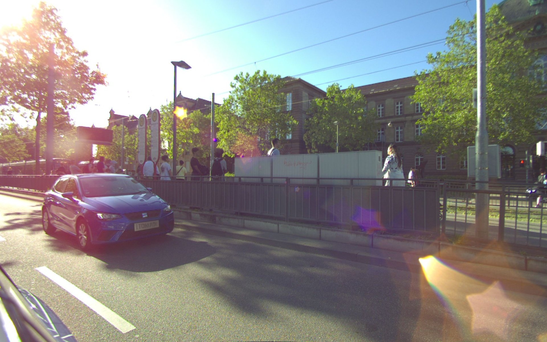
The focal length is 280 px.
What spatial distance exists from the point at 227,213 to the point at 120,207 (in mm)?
2545

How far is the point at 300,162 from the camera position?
599 cm

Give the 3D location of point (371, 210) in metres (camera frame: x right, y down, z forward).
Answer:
(1.82, 0.70, 5.08)

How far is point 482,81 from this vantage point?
4315 millimetres

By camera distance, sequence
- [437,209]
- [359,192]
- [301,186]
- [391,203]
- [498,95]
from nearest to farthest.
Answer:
[437,209], [391,203], [359,192], [301,186], [498,95]

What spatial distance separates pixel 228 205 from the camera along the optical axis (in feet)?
23.4

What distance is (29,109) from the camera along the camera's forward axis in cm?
1808

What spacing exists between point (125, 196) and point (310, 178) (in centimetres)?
407

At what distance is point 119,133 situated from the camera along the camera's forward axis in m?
57.0

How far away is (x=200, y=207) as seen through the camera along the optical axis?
25.5ft

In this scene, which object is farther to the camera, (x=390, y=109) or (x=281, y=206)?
(x=390, y=109)

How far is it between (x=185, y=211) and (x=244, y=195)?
2.07 metres

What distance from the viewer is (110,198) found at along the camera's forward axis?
19.6 ft

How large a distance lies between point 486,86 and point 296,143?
40579 millimetres

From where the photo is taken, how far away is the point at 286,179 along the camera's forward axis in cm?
625

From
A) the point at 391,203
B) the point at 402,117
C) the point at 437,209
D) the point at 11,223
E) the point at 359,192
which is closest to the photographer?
the point at 437,209

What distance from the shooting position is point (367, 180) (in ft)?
16.9

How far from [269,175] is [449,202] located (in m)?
3.52

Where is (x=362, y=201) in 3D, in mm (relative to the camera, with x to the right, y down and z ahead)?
(1665, 540, 5081)

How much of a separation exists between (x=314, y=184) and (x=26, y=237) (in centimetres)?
671

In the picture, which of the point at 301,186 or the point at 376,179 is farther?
the point at 301,186

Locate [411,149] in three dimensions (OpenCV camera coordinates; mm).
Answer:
(23695, -3344, 47464)

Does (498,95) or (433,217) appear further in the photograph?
(498,95)
